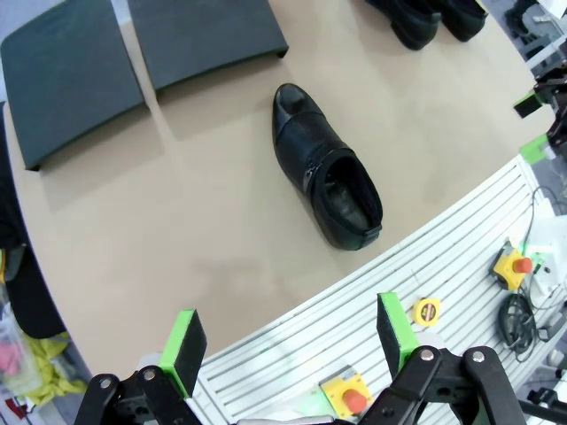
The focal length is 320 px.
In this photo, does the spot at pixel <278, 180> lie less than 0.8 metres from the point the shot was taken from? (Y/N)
Y
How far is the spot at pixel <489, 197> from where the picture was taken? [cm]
70.4 centimetres
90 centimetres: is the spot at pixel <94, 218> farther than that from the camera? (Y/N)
N
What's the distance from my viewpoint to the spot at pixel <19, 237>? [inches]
29.7 inches
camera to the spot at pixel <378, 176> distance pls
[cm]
51.1 centimetres
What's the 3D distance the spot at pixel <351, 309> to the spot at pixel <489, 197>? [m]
0.462 metres
